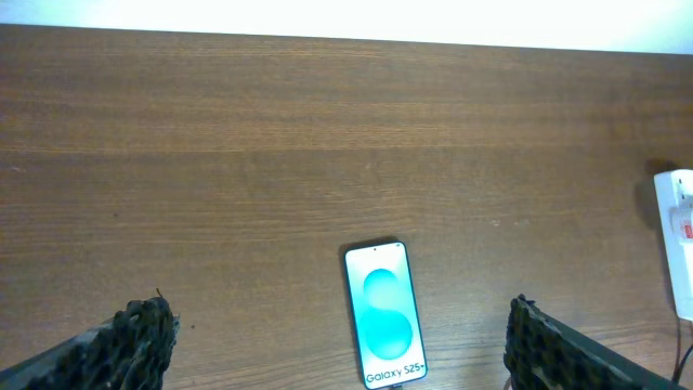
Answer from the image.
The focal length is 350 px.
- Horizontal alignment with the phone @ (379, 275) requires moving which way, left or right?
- right
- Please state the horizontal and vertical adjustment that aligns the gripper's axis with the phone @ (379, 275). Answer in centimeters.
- 3.7cm to the right / 19.1cm down
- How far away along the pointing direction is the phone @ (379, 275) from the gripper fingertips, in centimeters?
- 25.7cm
